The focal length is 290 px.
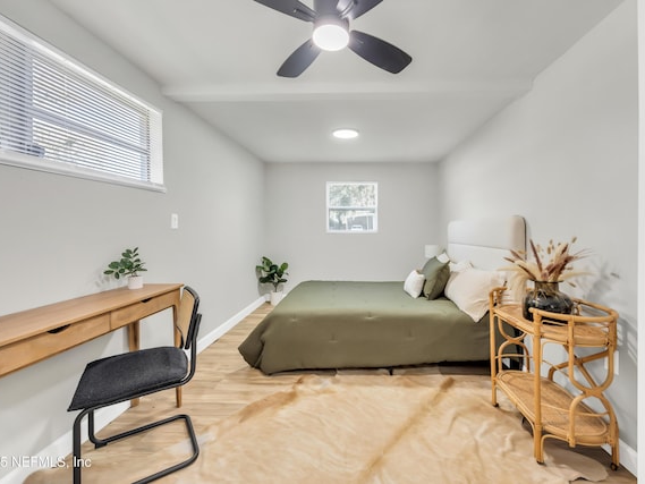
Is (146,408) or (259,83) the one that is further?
(259,83)

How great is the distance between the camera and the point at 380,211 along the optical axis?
16.7 ft

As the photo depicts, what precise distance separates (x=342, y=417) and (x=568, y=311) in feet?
4.81

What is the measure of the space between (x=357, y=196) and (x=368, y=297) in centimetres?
260

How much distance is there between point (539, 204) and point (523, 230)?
259mm

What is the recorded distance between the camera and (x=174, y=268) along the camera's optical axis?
8.52 feet

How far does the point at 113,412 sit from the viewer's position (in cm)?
193

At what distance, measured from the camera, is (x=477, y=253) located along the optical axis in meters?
3.08

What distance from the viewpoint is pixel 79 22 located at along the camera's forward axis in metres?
1.75

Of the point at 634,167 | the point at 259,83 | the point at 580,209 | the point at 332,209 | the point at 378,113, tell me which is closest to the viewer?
the point at 634,167

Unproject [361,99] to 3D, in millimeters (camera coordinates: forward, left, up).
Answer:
(2503, -335, 1229)

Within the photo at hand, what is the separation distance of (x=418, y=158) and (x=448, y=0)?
3.28 metres

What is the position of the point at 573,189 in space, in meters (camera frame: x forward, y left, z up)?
(1.89, -1.65, 0.34)

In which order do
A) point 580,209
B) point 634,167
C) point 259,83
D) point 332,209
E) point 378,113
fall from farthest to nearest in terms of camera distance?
point 332,209, point 378,113, point 259,83, point 580,209, point 634,167

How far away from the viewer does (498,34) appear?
1780 mm

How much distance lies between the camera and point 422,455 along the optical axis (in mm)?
1553

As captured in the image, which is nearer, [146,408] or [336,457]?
[336,457]

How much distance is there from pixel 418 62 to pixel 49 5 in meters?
2.23

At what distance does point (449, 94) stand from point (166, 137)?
7.92 ft

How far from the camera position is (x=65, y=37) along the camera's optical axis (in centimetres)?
168

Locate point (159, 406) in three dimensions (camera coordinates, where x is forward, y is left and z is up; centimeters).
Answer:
(207, 114, -115)

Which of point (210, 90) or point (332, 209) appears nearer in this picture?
point (210, 90)

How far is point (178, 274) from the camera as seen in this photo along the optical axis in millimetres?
2651
